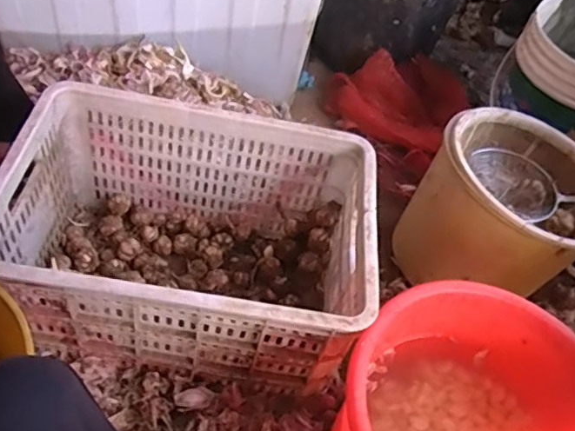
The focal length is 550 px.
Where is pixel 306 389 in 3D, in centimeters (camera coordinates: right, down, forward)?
(2.9, 26.9, 85.5)

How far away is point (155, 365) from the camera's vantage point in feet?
2.776

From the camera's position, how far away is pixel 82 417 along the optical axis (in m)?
0.435

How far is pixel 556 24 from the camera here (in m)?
1.256

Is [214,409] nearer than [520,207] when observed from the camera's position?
Yes

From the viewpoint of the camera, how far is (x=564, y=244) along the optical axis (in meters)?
0.860

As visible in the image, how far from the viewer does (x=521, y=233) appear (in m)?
0.868

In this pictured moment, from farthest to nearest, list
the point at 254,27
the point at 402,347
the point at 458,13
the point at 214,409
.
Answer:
the point at 458,13 → the point at 254,27 → the point at 402,347 → the point at 214,409

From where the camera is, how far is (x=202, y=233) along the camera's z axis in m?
1.046

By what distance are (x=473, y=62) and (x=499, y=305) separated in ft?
3.493

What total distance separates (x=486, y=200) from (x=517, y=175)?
222 millimetres

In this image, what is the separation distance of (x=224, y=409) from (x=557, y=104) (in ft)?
2.912

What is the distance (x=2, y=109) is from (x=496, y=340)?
0.884m

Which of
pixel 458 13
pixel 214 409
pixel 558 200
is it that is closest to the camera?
pixel 214 409

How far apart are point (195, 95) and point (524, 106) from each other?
69.5 cm

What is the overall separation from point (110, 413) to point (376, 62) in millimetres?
967

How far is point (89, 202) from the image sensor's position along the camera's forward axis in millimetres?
1050

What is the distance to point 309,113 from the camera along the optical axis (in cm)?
138.8

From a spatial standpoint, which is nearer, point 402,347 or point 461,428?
point 461,428

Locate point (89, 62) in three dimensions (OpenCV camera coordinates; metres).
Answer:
(-0.394, -0.303, 1.087)

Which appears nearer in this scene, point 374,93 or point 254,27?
point 254,27

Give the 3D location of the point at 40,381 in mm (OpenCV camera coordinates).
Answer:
(-196, 131, 431)

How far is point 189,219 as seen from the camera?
1.046 m
